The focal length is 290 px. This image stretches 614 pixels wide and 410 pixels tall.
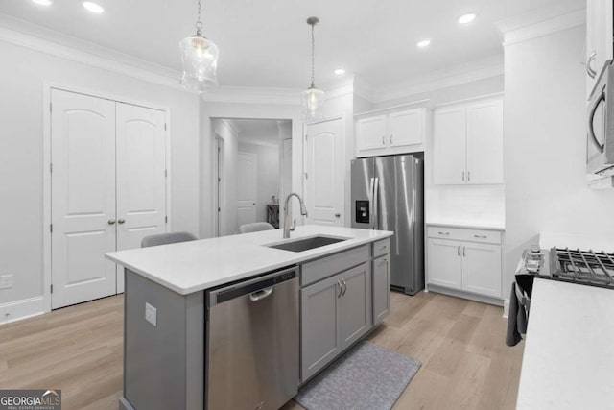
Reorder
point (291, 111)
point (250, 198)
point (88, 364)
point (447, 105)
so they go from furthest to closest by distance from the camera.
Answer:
1. point (250, 198)
2. point (291, 111)
3. point (447, 105)
4. point (88, 364)

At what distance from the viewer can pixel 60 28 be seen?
288cm

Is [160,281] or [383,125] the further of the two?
[383,125]

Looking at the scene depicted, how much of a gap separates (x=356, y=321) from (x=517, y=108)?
2501 millimetres

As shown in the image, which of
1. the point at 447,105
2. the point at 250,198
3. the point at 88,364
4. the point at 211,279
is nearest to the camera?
the point at 211,279

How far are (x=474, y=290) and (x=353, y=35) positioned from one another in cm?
309

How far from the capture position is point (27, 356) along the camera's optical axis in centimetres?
219

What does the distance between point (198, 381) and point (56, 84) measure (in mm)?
3442

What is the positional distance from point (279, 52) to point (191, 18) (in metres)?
1.03

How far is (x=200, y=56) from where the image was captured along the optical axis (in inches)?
80.1

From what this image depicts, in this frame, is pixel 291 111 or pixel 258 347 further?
pixel 291 111

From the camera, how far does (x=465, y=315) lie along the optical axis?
9.72ft

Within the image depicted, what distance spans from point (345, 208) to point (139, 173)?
2.78 meters

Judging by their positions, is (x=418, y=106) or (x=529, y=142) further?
(x=418, y=106)

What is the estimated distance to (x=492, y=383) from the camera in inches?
74.8

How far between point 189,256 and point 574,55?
3.51 metres

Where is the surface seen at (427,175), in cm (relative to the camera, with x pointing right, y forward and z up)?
(151, 364, 37)

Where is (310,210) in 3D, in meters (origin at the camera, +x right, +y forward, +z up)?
(0.05, 4.66, -0.09)

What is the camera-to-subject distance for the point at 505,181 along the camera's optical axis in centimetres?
286

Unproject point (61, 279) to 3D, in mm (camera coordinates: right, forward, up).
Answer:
(-2611, 3084, -797)

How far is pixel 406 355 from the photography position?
2.23 metres

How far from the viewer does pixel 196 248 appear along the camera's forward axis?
1.94 meters

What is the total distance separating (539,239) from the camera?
247 centimetres
